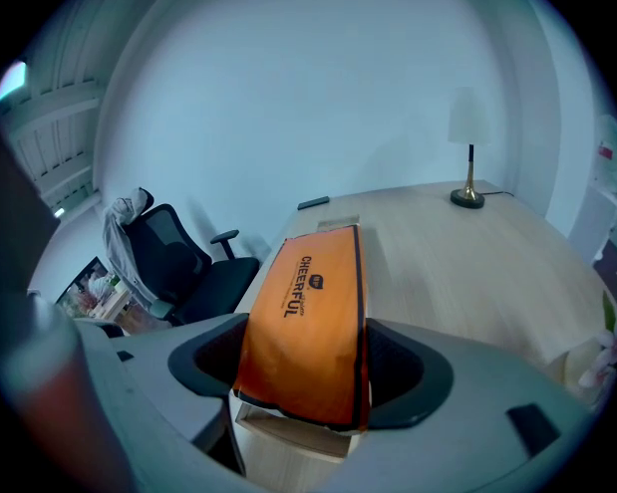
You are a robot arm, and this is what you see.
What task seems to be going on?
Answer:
Handling a package with a gripper
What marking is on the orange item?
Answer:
It has the word CHEERFUL printed in dark letters.
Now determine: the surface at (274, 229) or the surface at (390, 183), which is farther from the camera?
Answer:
the surface at (274, 229)
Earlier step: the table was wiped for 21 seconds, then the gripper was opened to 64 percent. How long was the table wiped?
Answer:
21 seconds
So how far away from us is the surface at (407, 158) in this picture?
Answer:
52.2 cm
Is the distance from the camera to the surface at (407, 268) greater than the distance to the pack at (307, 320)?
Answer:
yes
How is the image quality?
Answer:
The image is soft and a bit hazy, with a cool tint and dark corners.
